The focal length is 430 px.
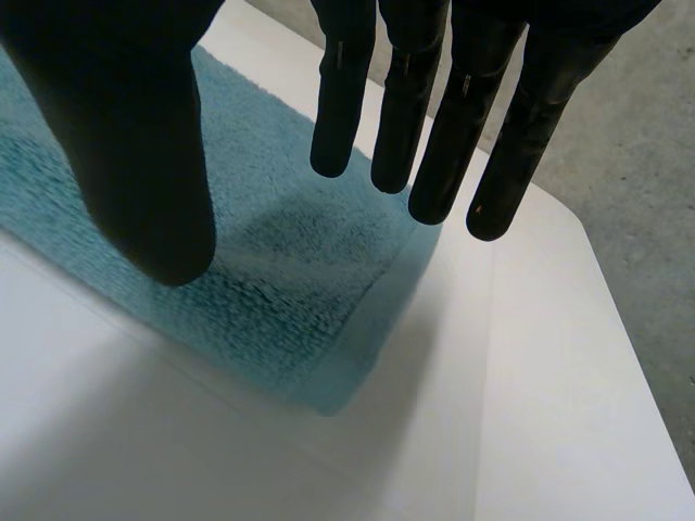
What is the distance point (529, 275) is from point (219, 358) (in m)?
0.257

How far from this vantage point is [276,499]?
113mm

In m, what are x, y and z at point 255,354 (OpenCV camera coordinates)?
(-0.029, 0.032, 0.142)

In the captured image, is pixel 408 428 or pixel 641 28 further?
pixel 641 28

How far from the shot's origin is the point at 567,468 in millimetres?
182

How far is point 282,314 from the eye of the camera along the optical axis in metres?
0.161

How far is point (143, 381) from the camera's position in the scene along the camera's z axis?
119 mm

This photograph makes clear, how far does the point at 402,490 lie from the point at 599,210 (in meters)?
0.567

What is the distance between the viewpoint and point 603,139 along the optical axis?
0.538 meters

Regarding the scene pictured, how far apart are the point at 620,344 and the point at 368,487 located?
0.888 ft

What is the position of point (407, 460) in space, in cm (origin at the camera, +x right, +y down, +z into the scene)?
(2.1, 6.8, 14.3)

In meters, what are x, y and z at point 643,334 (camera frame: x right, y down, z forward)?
(0.446, 0.116, 0.630)

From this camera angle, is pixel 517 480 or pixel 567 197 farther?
pixel 567 197

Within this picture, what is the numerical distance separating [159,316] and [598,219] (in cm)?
60.9

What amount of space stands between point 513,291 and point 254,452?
0.215 metres

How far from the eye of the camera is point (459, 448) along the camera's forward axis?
0.158m

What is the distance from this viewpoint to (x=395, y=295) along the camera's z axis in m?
0.209

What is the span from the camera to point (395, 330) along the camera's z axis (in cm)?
19.0

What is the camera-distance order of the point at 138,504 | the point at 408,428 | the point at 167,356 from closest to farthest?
1. the point at 138,504
2. the point at 167,356
3. the point at 408,428

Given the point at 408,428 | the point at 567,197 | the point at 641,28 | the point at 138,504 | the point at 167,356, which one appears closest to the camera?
the point at 138,504

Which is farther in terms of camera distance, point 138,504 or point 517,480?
point 517,480

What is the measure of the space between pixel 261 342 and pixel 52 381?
6.0 cm

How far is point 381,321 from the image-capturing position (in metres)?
0.189
